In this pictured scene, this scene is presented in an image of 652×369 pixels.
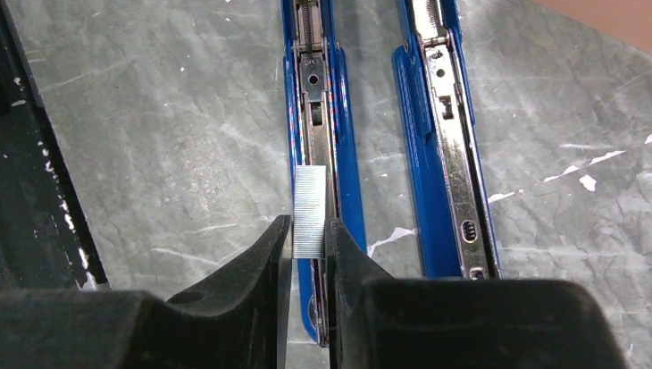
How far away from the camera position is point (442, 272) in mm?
183

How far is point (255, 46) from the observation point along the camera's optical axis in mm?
203

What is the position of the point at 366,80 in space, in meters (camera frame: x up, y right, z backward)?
(0.054, 0.021, -0.199)

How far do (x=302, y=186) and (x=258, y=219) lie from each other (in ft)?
0.191

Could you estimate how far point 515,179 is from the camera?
0.641 feet

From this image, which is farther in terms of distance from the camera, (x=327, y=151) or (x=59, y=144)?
(x=59, y=144)

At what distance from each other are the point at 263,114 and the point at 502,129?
0.123 m

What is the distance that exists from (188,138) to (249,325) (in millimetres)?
165

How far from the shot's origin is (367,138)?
0.656 feet

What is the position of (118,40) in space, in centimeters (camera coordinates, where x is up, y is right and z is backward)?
(7.9, -11.3, -20.9)

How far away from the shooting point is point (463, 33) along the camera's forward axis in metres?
0.196

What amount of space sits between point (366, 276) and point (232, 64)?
0.156 metres

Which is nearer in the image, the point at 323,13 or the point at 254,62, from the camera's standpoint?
the point at 323,13

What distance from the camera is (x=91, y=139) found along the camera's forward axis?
0.211 meters

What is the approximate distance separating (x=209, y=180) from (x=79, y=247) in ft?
0.270

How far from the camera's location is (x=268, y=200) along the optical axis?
20.4 cm

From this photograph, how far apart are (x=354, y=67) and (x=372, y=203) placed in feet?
0.233

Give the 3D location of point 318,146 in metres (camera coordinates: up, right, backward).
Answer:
(0.017, -0.004, -0.176)

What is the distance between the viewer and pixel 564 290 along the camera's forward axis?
0.034 metres

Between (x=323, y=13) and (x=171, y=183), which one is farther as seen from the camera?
(x=171, y=183)

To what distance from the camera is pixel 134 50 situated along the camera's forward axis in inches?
8.19
